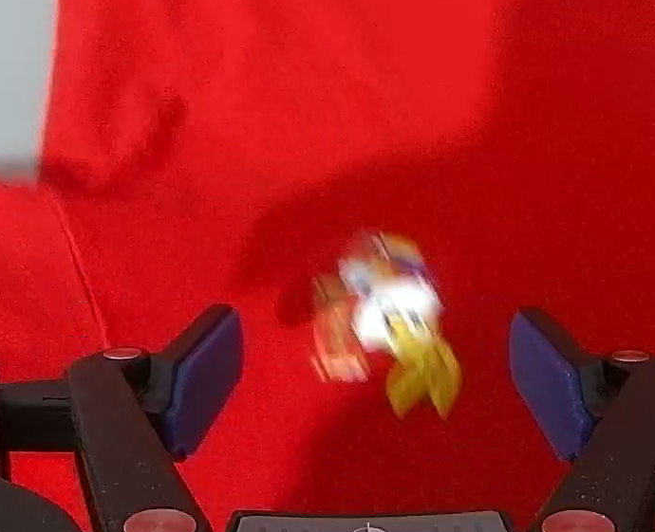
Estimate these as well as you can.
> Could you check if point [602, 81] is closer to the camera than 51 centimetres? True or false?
True.
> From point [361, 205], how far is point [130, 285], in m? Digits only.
0.075
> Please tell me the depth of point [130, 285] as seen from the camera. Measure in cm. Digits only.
19.2
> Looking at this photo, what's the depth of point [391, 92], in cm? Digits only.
24.4
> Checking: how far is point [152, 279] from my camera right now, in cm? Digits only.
19.5
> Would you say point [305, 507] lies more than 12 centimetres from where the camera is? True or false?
True.
